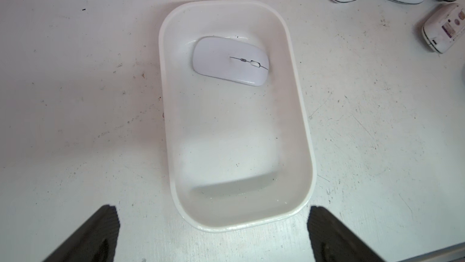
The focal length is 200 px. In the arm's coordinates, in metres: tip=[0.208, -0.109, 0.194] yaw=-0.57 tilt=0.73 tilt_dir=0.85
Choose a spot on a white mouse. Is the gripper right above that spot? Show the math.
White mouse: at (231, 61)
Going straight down, the gripper lands at: (202, 180)
Offset right in the image ≈ 0.037 m
Offset up in the image ≈ 0.147 m
Image right, in the arm's axes = (cos(yaw), sin(yaw)) = (cos(-0.57), sin(-0.57)) = (0.842, -0.540)
Image up, in the arm's axes = (-sin(yaw), cos(yaw)) = (0.540, 0.842)
Move = offset right * image right + offset up * image up = 0.037 * (0.842, -0.540) + 0.147 * (0.540, 0.842) = (0.111, 0.104) m
New position = tip + move = (0.208, -0.109) + (0.111, 0.104) = (0.319, -0.005) m
Length of the move = sqrt(0.111^2 + 0.104^2) = 0.152 m
Lined up (within 0.02 m)? 0.152 >= 0.02, so no
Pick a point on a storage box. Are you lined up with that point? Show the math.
Storage box: at (229, 139)
Going straight down, the gripper lands at: (202, 180)
Offset right in the image ≈ 0.038 m
Offset up in the image ≈ 0.050 m
Image right, in the arm's axes = (cos(yaw), sin(yaw)) = (cos(-0.57), sin(-0.57)) = (0.842, -0.540)
Image up, in the arm's axes = (-sin(yaw), cos(yaw)) = (0.540, 0.842)
Move = offset right * image right + offset up * image up = 0.038 * (0.842, -0.540) + 0.050 * (0.540, 0.842) = (0.059, 0.022) m
New position = tip + move = (0.208, -0.109) + (0.059, 0.022) = (0.267, -0.087) m
Length of the move = sqrt(0.059^2 + 0.022^2) = 0.063 m
Lined up (within 0.02 m)? 0.063 >= 0.02, so no
